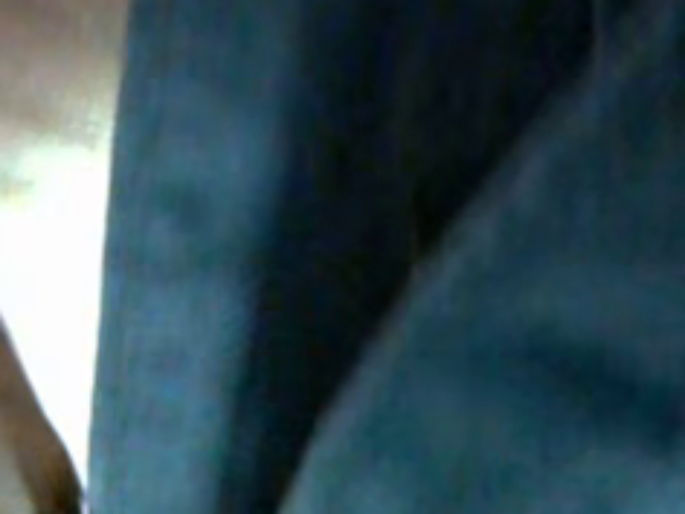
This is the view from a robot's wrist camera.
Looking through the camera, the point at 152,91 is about 3.3 inches away.
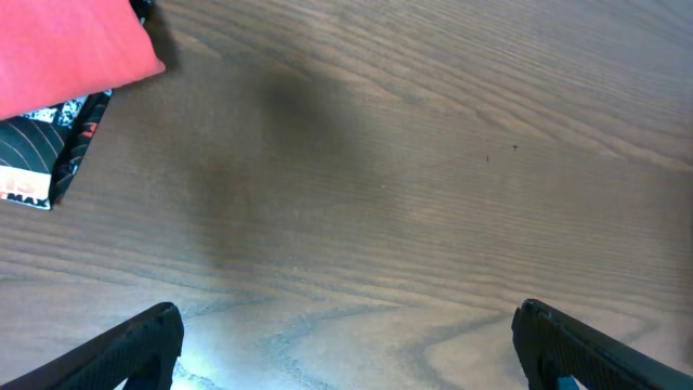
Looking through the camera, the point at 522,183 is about 13.8 inches away.
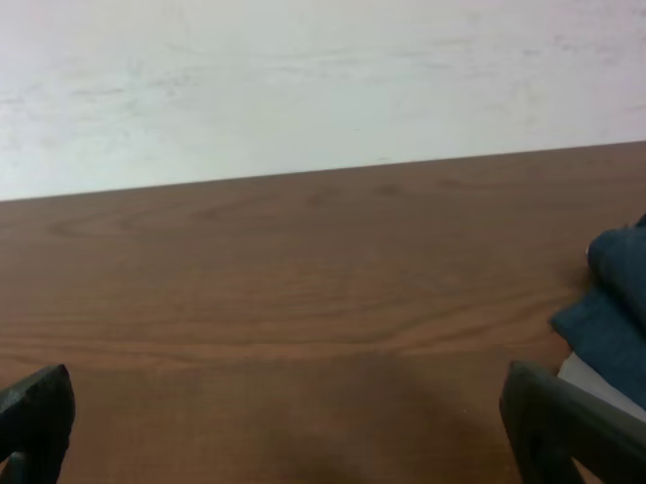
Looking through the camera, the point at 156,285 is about 16.0 inches away.
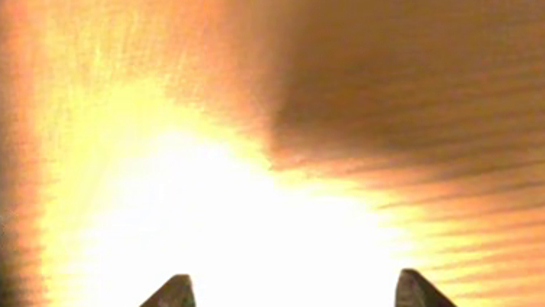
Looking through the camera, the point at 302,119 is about 5.3 inches away.
